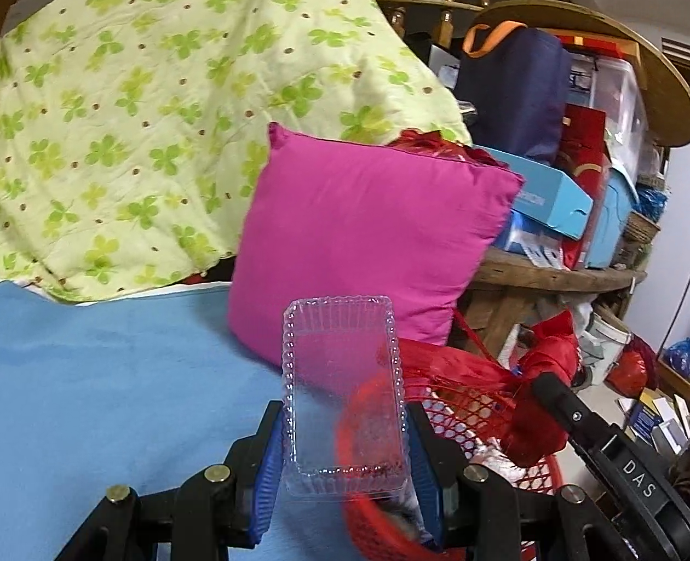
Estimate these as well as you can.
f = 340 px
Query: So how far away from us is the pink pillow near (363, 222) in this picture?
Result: It's roughly 402 mm from the lens.
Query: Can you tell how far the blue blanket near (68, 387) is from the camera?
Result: The camera is 364 mm from the blue blanket near (68, 387).
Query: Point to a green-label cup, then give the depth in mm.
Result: I can't tell, because I don't see any green-label cup.
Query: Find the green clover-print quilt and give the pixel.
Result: (151, 112)
